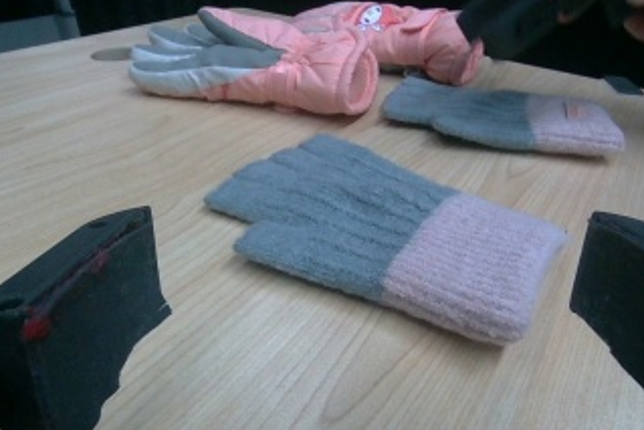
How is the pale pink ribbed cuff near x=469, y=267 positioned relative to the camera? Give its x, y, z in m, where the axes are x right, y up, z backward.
(0.054, -0.021, -0.165)
